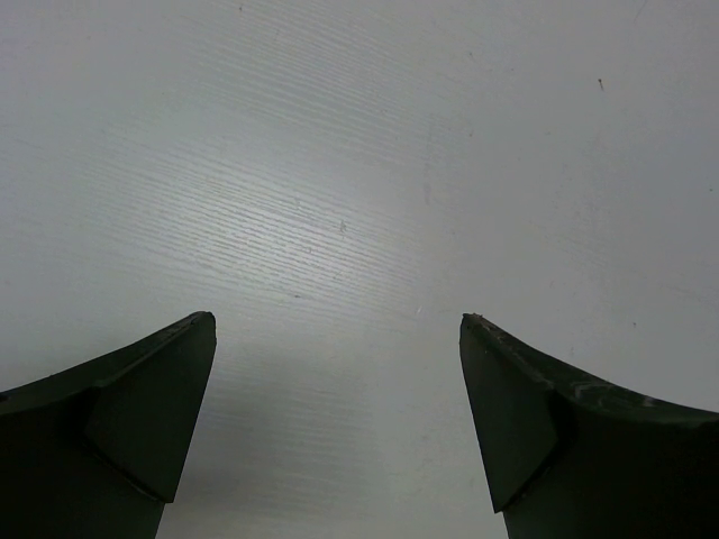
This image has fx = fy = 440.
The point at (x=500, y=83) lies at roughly 13 in from the camera.
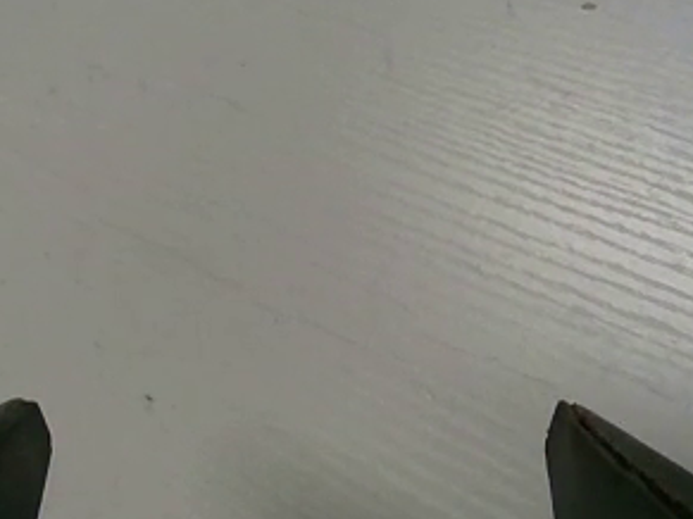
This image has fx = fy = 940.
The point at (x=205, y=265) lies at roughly 10 in from the camera.
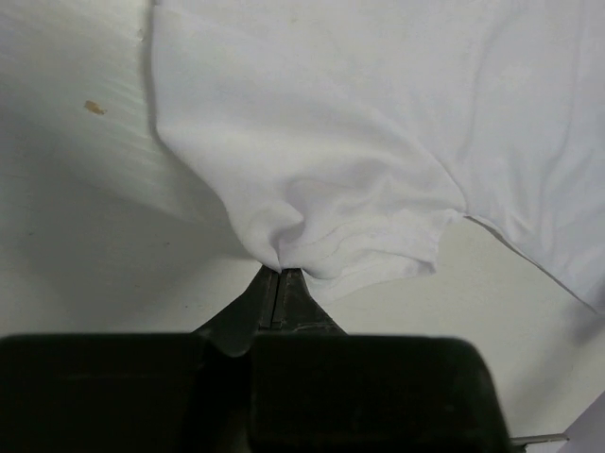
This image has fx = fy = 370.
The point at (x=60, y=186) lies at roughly 5 in from the camera.
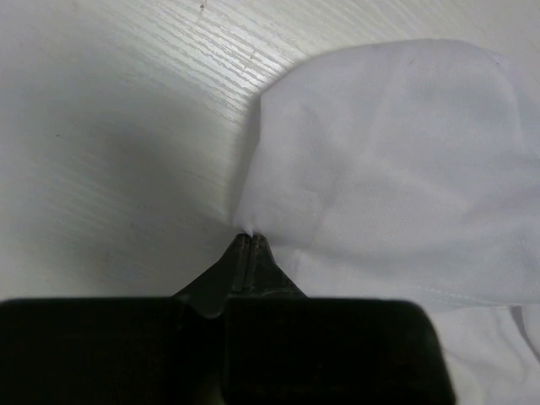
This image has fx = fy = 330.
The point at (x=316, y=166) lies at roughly 6 in from the camera.
